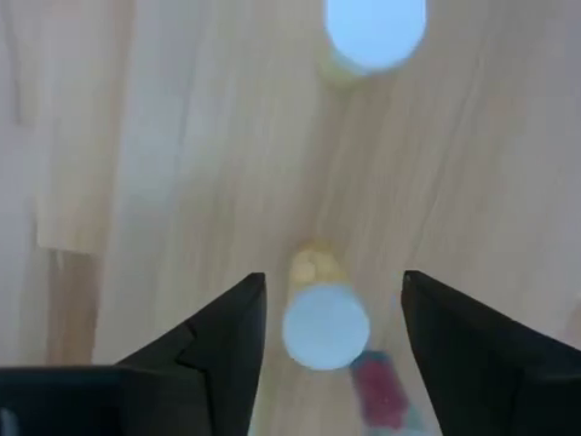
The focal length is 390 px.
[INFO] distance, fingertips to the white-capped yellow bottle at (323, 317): 11 mm.
